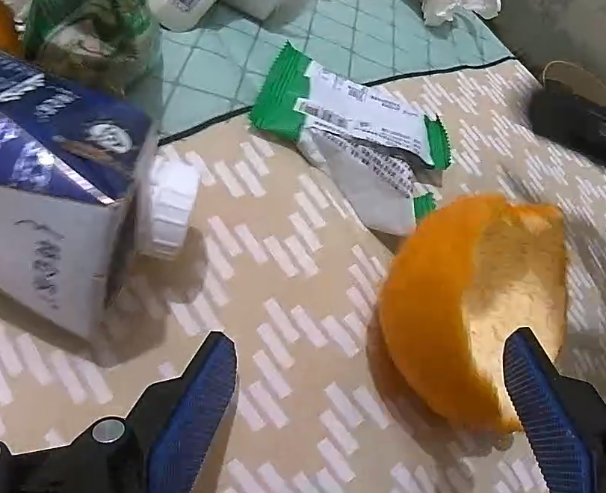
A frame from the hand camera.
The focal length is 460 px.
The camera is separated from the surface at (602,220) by 27cm.
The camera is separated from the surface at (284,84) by 20cm.
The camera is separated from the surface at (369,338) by 16cm.
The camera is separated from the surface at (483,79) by 29cm.
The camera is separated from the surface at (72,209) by 9cm.
